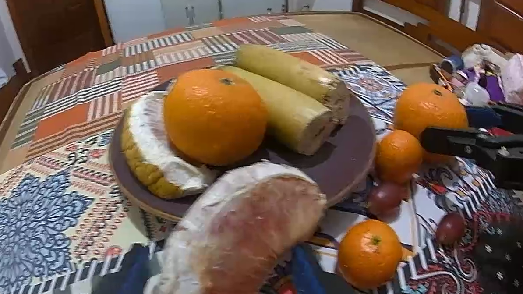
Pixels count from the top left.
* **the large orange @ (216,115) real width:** 60 millimetres
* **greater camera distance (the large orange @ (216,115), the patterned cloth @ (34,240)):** The patterned cloth
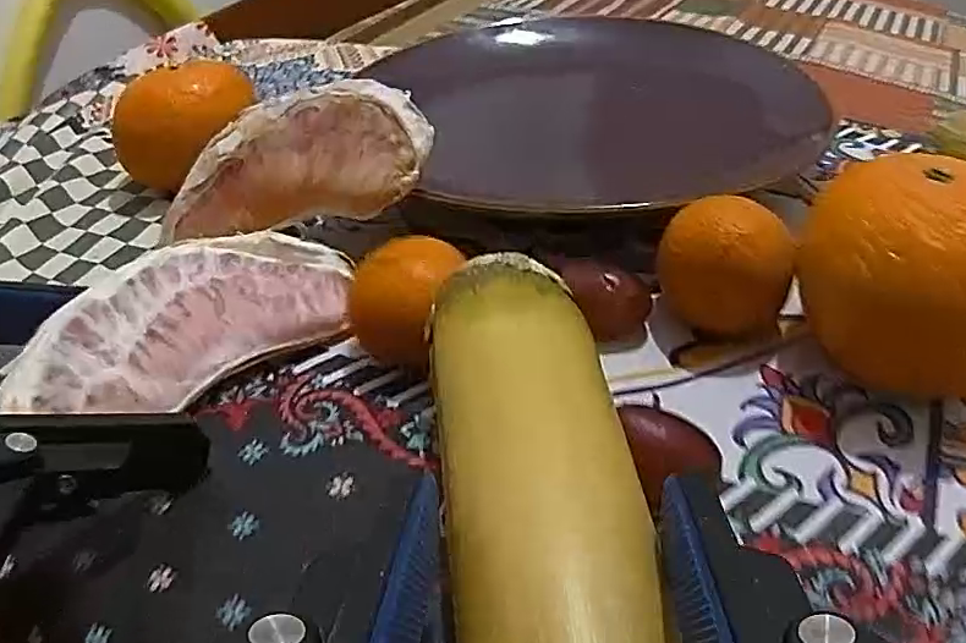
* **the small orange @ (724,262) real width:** 35 millimetres
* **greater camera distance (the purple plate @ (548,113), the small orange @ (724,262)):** The purple plate
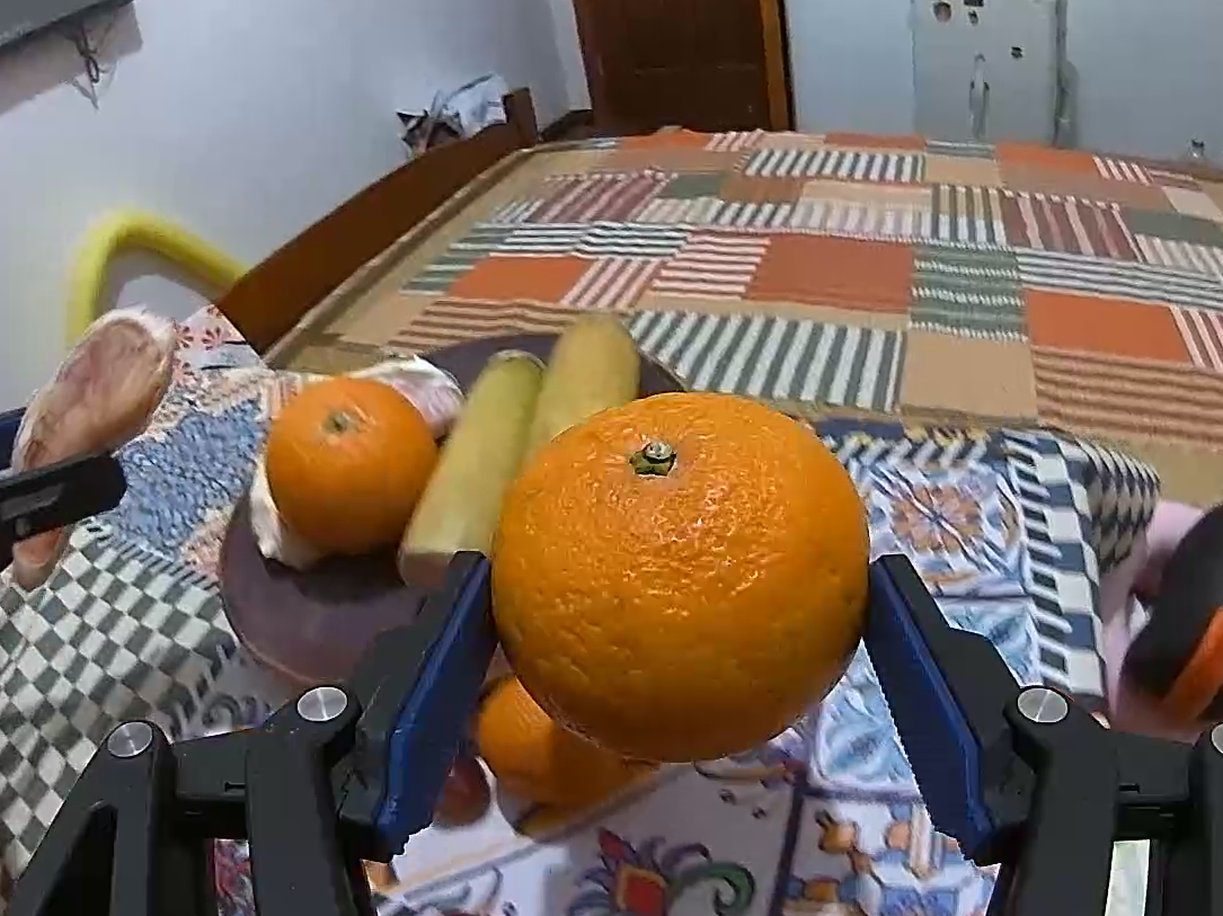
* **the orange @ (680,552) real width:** 57 millimetres
